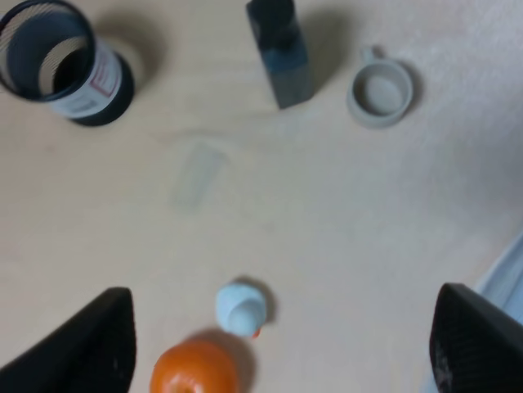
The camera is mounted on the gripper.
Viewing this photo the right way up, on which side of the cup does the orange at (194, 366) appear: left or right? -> left
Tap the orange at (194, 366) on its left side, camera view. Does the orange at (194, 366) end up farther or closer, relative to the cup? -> closer
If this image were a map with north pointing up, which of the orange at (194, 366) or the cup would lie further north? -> the cup
